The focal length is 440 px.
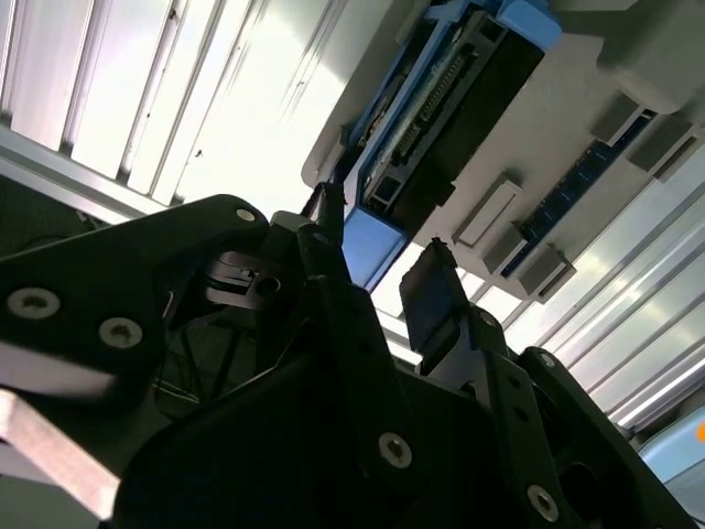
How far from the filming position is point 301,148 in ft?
0.972

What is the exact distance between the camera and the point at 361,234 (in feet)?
0.492

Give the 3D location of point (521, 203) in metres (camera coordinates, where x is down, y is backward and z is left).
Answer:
(-0.041, -0.305, -0.120)

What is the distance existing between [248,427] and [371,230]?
0.094 meters

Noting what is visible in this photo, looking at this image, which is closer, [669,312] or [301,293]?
[301,293]

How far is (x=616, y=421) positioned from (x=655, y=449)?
0.121 ft

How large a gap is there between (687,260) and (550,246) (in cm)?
11.5

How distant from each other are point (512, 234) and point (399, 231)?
184 millimetres

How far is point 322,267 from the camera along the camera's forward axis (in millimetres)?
103

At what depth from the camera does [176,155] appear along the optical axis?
0.300 metres

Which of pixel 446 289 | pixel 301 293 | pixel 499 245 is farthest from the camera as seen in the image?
pixel 499 245

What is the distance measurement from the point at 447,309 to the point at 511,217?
20.8 cm

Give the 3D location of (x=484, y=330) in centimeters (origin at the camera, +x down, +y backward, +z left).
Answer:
(1.8, -11.5, -3.5)

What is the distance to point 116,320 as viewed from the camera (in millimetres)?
65

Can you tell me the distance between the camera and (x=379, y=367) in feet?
0.252

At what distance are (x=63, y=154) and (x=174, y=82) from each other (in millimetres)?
99

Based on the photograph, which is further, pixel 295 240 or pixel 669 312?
pixel 669 312

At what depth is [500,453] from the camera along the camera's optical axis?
73 mm

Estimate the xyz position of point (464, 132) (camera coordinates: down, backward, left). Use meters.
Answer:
(-0.040, -0.135, -0.035)

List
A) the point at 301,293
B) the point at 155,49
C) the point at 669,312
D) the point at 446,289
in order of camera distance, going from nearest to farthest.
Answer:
1. the point at 301,293
2. the point at 446,289
3. the point at 155,49
4. the point at 669,312

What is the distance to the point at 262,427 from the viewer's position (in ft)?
0.219

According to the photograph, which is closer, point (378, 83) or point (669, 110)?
point (669, 110)

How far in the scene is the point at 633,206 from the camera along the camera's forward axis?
1.028ft
